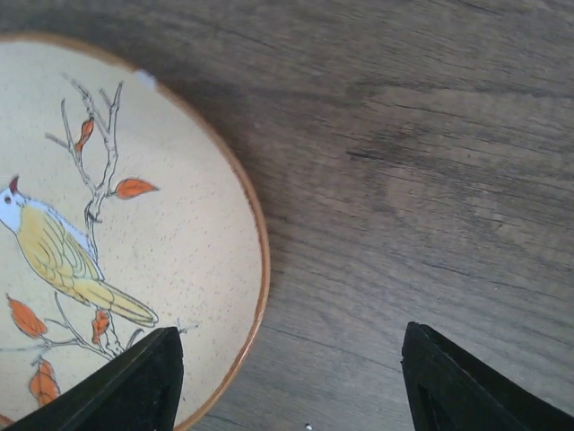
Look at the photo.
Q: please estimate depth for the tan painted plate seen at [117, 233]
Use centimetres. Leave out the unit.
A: 17.6
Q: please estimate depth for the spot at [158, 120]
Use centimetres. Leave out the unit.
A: 15.3
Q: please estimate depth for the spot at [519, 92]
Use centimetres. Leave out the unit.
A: 15.2
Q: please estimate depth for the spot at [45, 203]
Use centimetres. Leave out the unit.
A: 17.8
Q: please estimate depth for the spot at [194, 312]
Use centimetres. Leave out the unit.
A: 17.7
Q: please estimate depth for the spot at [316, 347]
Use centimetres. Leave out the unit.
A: 18.5
